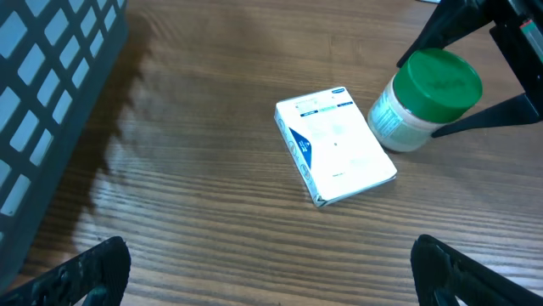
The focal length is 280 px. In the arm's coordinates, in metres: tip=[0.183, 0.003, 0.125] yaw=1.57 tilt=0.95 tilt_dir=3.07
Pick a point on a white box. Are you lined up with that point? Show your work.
White box: pixel (344, 164)
Where the gripper would land, going straight down: (252, 279)
Error right in the image: about 0.078 m
Error up in the image: about 0.094 m
Image right, in the arm's axes = (cos(yaw), sin(yaw)) = (cos(1.57), sin(1.57)) = (0.001, 1.000)
Image up, in the arm's axes = (-sin(yaw), cos(yaw)) = (-1.000, 0.001)
Move = error right * image right + error up * image up = 0.078 * (0.001, 1.000) + 0.094 * (-1.000, 0.001) = (-0.094, 0.078) m
Goal = tip + move = (0.183, 0.003) + (-0.094, 0.078) = (0.089, 0.081) m
Distance to move = sqrt((-0.094)^2 + 0.078^2) = 0.122 m
Lined up (within 0.02 m)? 0.122 >= 0.02, so no
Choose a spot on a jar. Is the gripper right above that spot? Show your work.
Jar: pixel (433, 92)
Where the gripper would land, going straight down: (252, 279)
Error right in the image: about 0.136 m
Error up in the image: about 0.132 m
Image right, in the arm's axes = (cos(yaw), sin(yaw)) = (cos(1.57), sin(1.57)) = (0.001, 1.000)
Image up, in the arm's axes = (-sin(yaw), cos(yaw)) = (-1.000, 0.001)
Move = error right * image right + error up * image up = 0.136 * (0.001, 1.000) + 0.132 * (-1.000, 0.001) = (-0.132, 0.136) m
Goal = tip + move = (0.183, 0.003) + (-0.132, 0.136) = (0.051, 0.139) m
Distance to move = sqrt((-0.132)^2 + 0.136^2) = 0.190 m
Lined up (within 0.02 m)? 0.190 >= 0.02, so no
